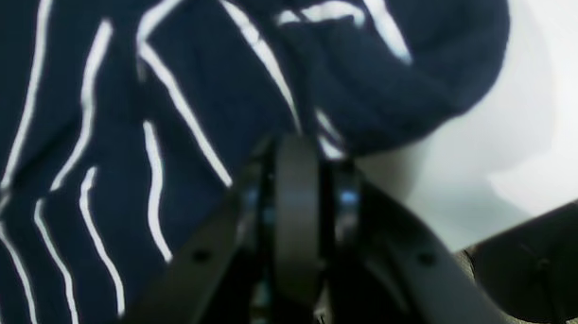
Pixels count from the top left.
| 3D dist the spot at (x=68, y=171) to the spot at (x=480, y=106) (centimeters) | 14 |
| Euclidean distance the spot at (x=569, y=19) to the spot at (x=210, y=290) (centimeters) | 12 |
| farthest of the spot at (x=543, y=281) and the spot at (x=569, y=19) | spot at (x=543, y=281) |
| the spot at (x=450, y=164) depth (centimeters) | 16 |
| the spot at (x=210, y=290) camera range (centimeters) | 8 |
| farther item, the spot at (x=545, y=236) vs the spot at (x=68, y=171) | spot at (x=545, y=236) |
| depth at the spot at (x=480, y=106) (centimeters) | 15 |
